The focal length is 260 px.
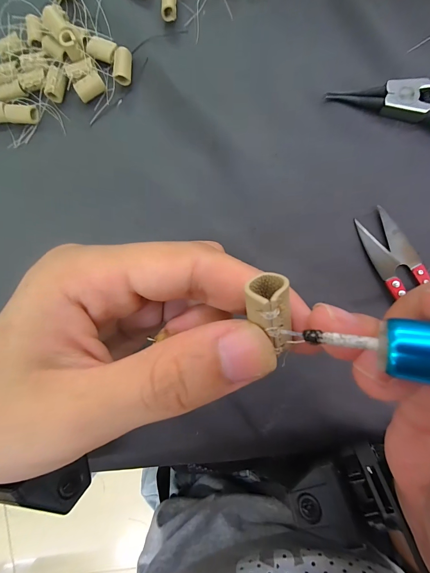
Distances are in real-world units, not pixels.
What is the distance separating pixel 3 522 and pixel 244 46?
1480 mm

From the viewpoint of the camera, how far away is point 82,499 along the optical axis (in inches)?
40.59

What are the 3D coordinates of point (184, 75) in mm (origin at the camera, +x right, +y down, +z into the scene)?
(-22, -151, 186)

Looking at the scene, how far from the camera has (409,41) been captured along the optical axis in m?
0.17

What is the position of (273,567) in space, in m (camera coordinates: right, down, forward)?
(0.041, 0.198, 0.183)

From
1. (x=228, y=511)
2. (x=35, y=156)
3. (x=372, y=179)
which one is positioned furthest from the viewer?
(x=228, y=511)

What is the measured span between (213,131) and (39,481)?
220 millimetres

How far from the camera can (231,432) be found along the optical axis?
6.32 inches

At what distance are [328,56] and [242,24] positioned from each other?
6.7 centimetres

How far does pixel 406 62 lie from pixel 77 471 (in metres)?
0.31

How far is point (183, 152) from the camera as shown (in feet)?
0.60

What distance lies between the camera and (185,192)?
17.9 cm

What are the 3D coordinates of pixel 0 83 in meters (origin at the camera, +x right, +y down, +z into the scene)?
(-0.159, -0.151, 0.193)

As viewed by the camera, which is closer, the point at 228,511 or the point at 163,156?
the point at 163,156

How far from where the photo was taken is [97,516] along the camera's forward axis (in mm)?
1044

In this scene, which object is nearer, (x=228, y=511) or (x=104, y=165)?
(x=104, y=165)

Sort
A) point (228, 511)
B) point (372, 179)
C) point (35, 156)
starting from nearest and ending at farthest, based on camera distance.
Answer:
point (372, 179)
point (35, 156)
point (228, 511)

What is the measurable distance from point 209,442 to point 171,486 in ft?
0.78

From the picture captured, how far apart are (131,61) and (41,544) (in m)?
1.47

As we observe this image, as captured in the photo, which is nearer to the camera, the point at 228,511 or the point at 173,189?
the point at 173,189

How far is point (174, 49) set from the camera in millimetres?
191

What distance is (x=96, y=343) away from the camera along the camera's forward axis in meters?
0.08

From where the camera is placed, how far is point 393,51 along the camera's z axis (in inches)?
6.81
